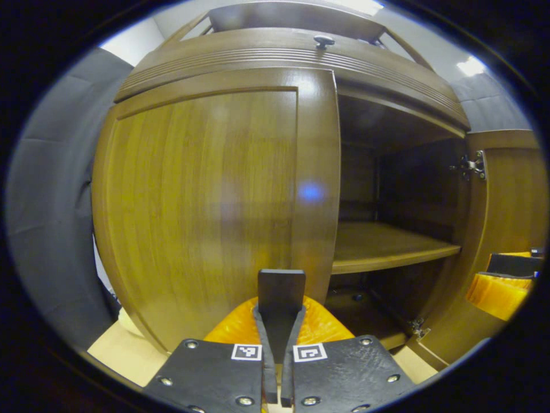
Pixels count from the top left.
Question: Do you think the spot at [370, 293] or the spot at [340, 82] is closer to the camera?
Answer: the spot at [340, 82]

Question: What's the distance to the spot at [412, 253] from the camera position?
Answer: approx. 19.7 centimetres

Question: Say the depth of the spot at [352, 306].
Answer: approx. 44.8 centimetres

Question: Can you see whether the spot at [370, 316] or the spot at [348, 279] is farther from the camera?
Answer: the spot at [348, 279]

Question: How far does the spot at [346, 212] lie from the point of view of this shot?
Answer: approx. 54.2 centimetres

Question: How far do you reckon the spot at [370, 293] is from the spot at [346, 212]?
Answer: approx. 33.0 centimetres

